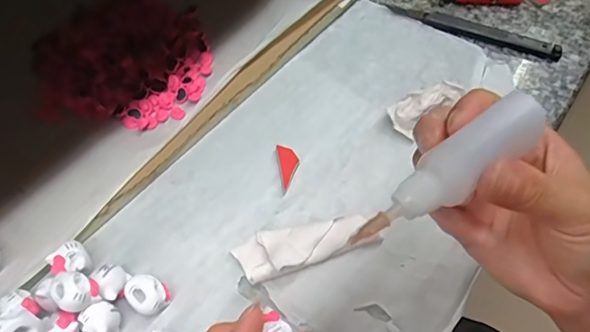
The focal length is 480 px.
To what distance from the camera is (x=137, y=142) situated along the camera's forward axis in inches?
13.62

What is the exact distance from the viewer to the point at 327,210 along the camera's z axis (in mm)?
340

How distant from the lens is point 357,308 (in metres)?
0.300

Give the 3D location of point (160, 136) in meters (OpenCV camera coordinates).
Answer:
(-0.099, -0.022, 0.347)

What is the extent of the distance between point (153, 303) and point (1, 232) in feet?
0.390

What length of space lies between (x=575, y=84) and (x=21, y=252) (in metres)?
0.465

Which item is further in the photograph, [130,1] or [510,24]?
[510,24]

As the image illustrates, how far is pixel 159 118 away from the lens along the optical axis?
357mm

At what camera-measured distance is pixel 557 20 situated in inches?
18.98

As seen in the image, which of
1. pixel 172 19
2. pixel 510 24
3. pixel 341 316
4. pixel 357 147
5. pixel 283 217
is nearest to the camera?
pixel 341 316

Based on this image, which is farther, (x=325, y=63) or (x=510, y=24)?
(x=510, y=24)

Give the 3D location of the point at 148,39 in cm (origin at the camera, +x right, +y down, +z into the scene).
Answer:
(-12.0, -10.3, 38.9)

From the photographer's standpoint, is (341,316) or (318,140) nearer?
(341,316)

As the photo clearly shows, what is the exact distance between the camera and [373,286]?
308 millimetres

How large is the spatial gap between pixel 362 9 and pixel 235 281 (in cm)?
30.0

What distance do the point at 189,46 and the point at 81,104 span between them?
0.097 meters

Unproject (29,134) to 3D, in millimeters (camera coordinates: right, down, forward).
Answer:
(-198, -24, 352)

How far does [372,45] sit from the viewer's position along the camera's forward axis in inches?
17.12

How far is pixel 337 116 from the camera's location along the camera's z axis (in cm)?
38.5

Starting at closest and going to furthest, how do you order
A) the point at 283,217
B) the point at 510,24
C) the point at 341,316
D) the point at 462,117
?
the point at 462,117 < the point at 341,316 < the point at 283,217 < the point at 510,24

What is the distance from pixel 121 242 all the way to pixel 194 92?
125 mm

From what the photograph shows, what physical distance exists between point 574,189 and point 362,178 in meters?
0.172

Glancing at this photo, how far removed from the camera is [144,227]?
32.4cm
